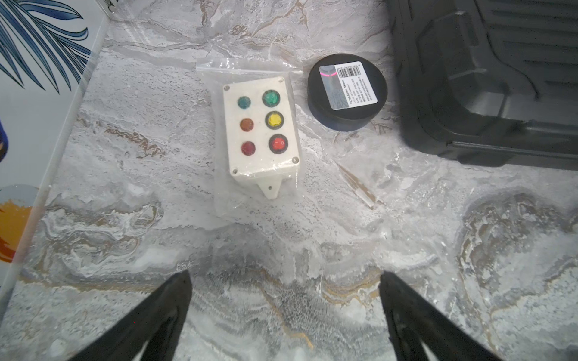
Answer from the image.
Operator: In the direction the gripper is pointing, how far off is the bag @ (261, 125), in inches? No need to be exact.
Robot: 4 in
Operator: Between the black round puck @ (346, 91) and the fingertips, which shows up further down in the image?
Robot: the fingertips
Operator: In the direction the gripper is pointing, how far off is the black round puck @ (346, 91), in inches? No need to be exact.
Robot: 6 in
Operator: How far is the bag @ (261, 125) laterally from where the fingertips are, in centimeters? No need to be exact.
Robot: left by 2 cm
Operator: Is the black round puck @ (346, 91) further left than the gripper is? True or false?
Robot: false
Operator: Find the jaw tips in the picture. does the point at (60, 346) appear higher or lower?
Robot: lower
